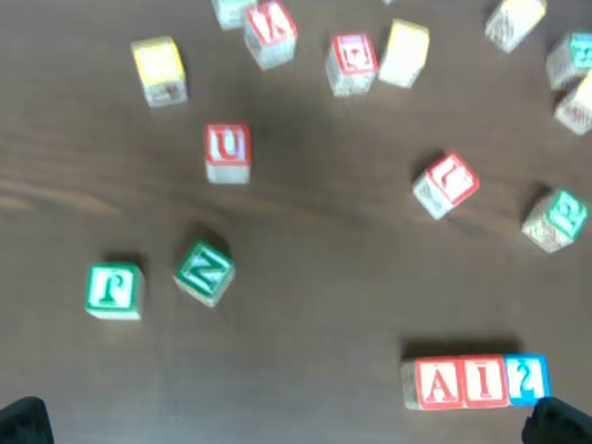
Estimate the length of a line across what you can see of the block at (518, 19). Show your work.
Actual span ≈ 3.1 cm
Opposite edges: (500, 4), (529, 29)
Span in pixels = √((529 - 500)² + (29 - 4)²) = 38 px
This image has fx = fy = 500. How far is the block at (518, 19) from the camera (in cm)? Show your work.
Distance = focal length · actual span / span in pixels = 500 · 3.1 / 38 = 40.8 cm
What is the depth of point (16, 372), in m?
0.319
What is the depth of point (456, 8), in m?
0.437
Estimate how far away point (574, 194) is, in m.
0.401
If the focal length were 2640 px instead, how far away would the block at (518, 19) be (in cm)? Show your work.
Distance = focal length · actual span / span in pixels = 2640 · 3.1 / 38 = 215.4 cm
